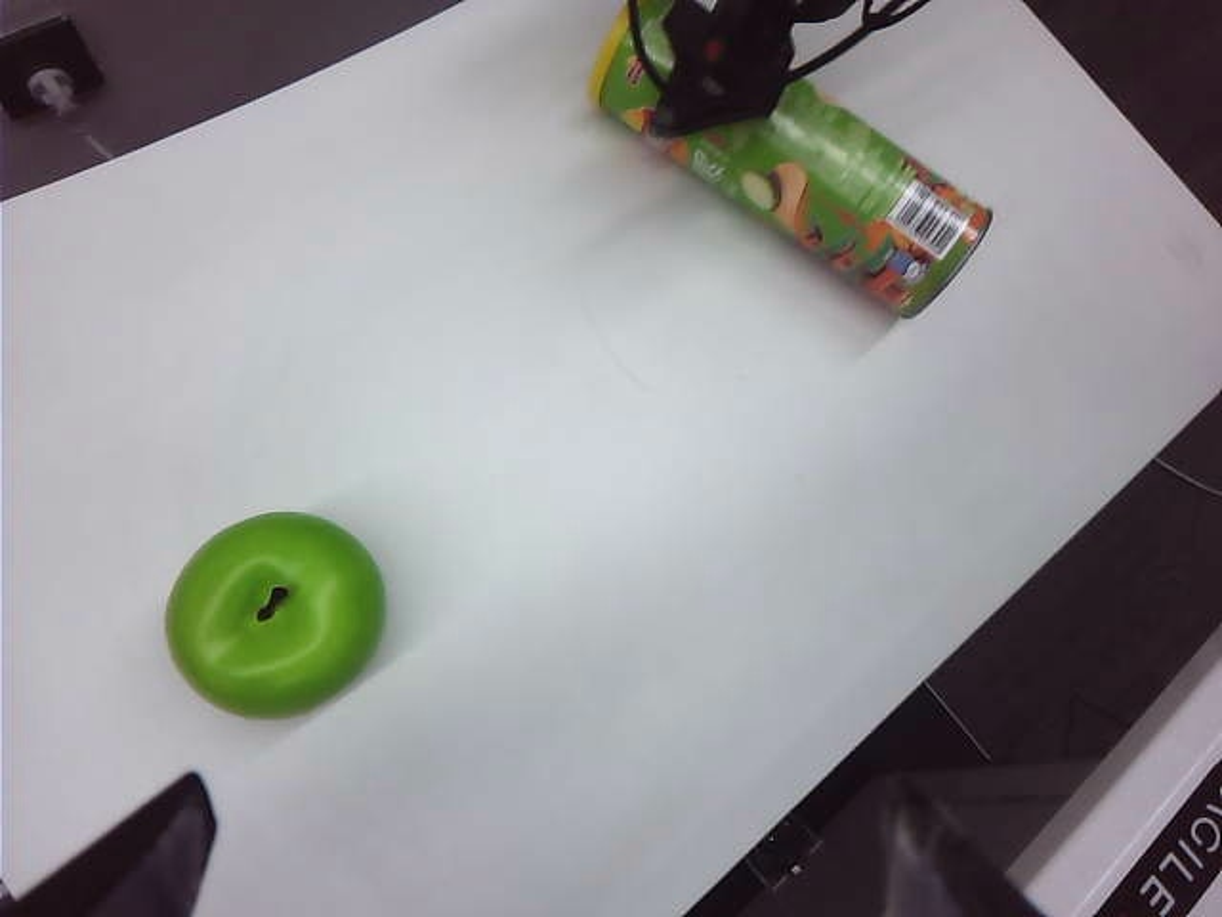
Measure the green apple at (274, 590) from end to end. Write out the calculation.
True size ≈ 7.7 cm
Edges: (274, 512), (274, 715)
Size in pixels = 715 - 512 = 203 px
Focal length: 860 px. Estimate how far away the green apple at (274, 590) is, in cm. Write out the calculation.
Distance = focal length × true size / size in pixels = 860 × 7.7 / 203 = 32.6 cm
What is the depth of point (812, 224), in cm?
43.6
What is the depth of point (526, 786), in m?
0.386
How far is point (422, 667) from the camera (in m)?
0.391
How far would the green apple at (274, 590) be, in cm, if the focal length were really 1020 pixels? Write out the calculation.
Distance = focal length × true size / size in pixels = 1020 × 7.7 / 203 = 38.7 cm
